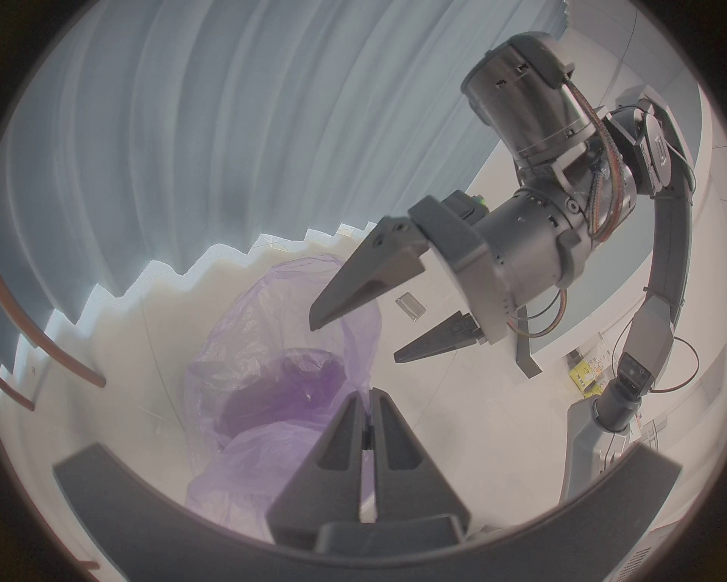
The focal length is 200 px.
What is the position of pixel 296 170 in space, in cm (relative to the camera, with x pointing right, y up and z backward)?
(-20.9, 38.1, -54.2)

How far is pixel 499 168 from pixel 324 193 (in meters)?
1.748

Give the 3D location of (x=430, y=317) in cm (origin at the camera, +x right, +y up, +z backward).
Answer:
(29.6, -11.1, -83.0)

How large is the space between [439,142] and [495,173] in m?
1.051

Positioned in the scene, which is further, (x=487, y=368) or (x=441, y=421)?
(x=487, y=368)

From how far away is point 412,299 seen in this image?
0.858m

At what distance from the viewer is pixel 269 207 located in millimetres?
616

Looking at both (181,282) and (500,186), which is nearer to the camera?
(181,282)

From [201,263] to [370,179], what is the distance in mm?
745

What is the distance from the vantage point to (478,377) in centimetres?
70.7

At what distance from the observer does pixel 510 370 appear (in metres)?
0.828

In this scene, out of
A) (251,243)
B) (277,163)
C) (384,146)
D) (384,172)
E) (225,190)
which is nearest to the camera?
(225,190)

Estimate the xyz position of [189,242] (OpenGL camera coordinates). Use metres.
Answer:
(-0.476, 0.137, -0.425)

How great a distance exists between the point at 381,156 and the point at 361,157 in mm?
135

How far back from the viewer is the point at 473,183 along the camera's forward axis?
63.08 inches

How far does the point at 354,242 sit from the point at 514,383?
108.3 cm

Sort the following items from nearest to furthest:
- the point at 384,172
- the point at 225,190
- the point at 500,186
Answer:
1. the point at 225,190
2. the point at 384,172
3. the point at 500,186

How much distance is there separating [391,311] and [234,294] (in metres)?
0.549

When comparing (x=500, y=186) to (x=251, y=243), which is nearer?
(x=251, y=243)

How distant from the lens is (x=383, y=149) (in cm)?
69.3

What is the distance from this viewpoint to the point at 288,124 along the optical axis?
432 mm

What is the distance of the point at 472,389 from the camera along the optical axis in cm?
65.5

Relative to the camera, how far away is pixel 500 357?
0.867 m
